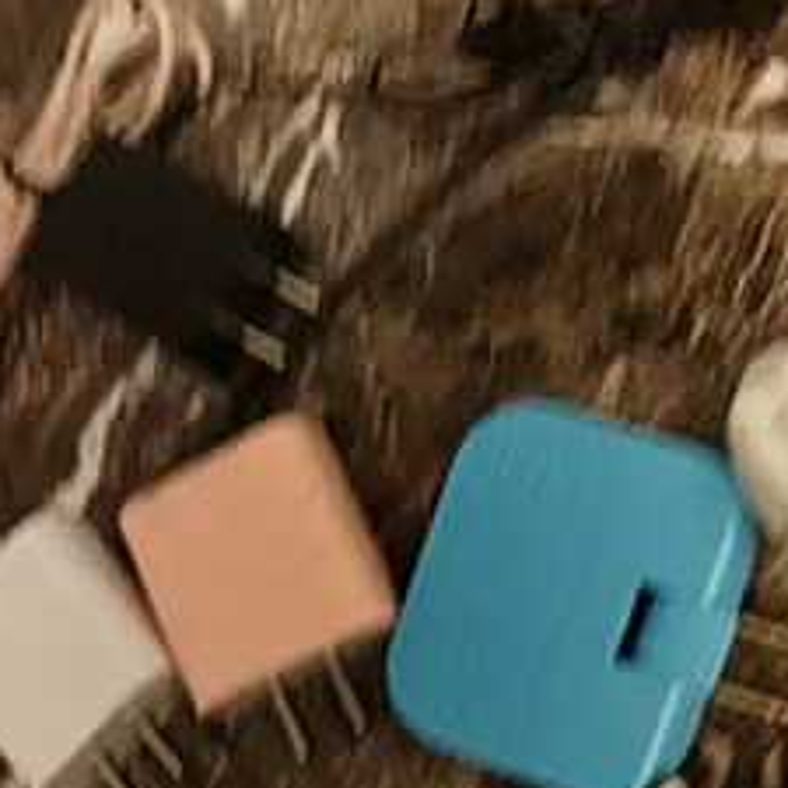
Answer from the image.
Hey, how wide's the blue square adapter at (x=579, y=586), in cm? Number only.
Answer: 5.7
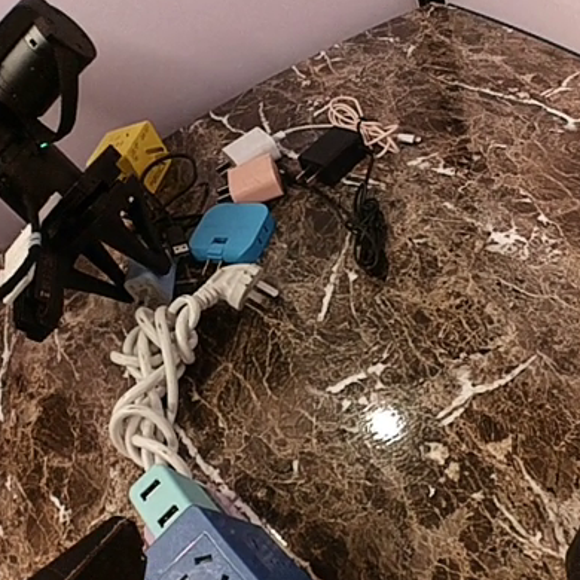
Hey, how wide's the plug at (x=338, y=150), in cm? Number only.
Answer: 5.5
